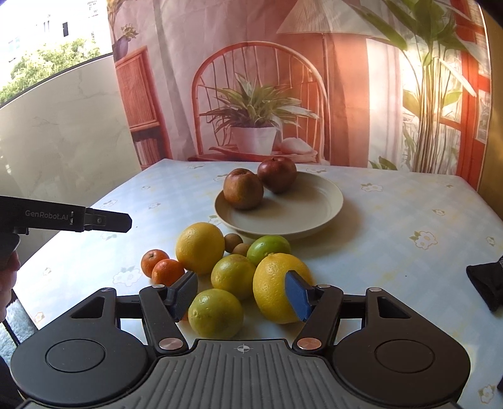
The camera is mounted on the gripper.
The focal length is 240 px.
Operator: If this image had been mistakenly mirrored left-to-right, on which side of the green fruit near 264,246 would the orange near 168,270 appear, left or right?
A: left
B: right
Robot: B
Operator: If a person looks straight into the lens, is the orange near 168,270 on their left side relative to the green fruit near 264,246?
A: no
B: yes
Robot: A
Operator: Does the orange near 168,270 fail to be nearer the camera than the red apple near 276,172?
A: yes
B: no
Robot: B
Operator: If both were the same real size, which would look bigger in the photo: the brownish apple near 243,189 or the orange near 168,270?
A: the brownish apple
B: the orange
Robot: B
